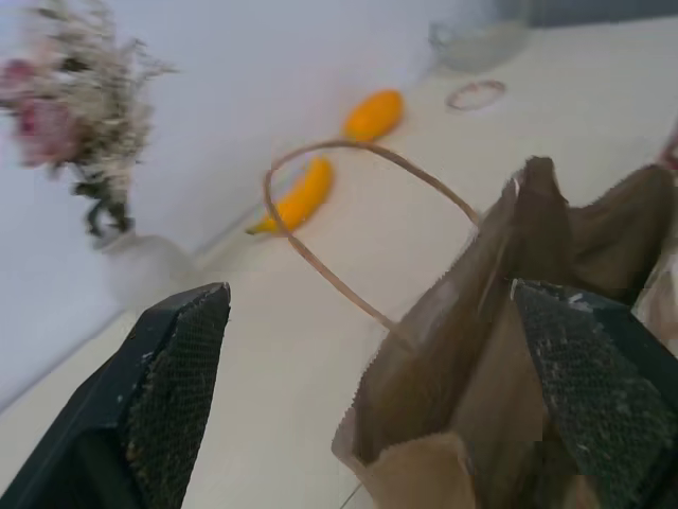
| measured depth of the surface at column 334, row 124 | 70.3 cm |
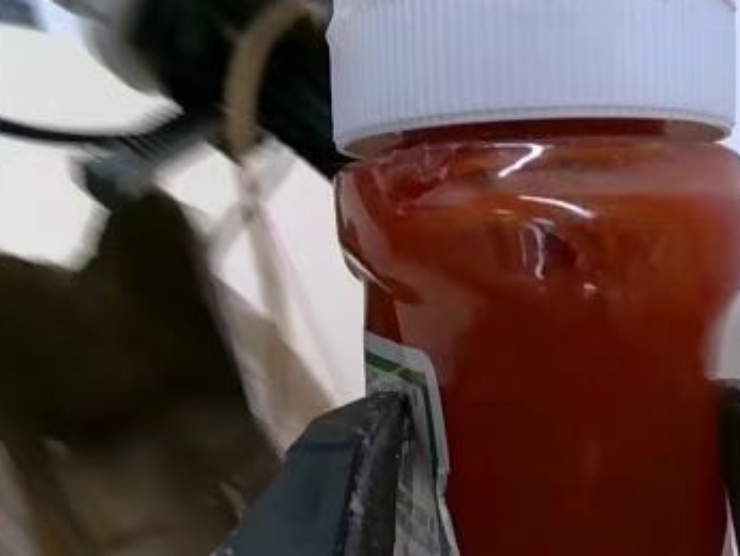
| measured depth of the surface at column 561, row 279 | 7.9 cm |
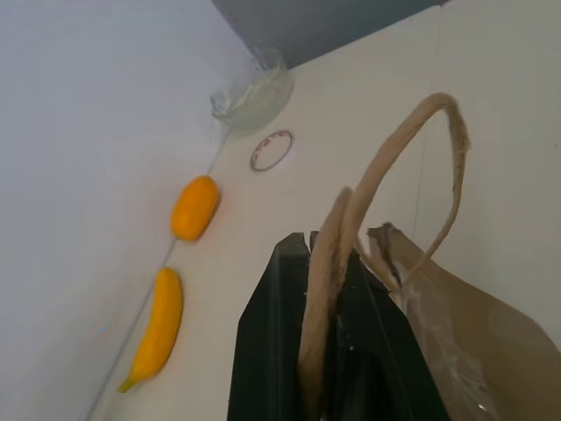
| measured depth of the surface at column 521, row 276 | 25.4 cm |
